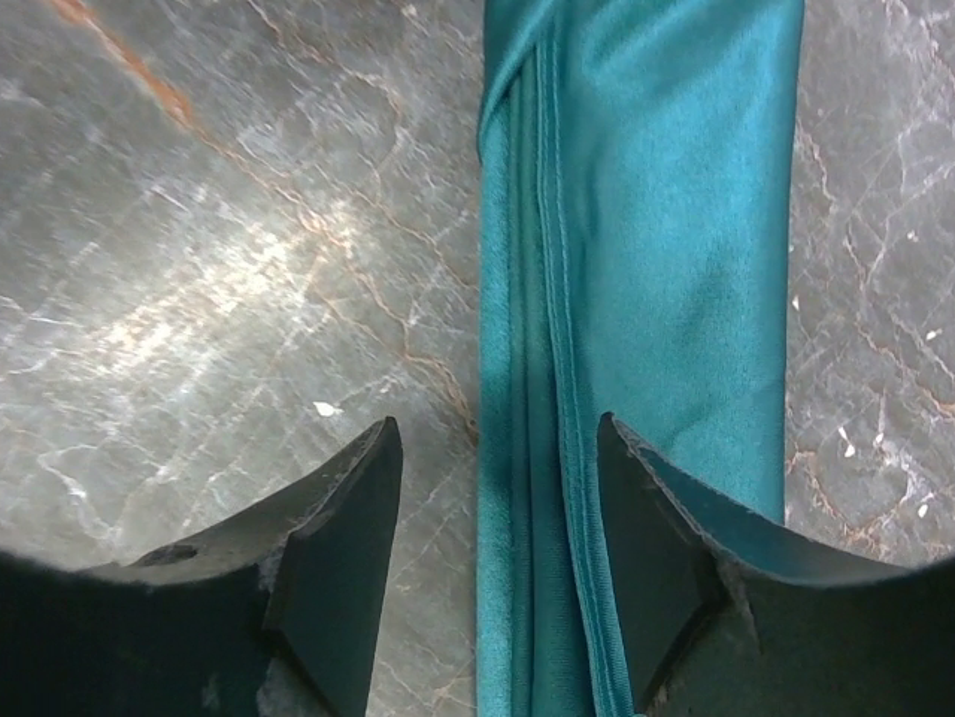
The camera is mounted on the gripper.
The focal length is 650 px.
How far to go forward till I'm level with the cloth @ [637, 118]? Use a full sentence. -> Measured along the approach axis, the fingertips are short of the cloth by 3.1 inches.
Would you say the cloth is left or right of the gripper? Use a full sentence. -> With the gripper as reference, the cloth sits to the right.
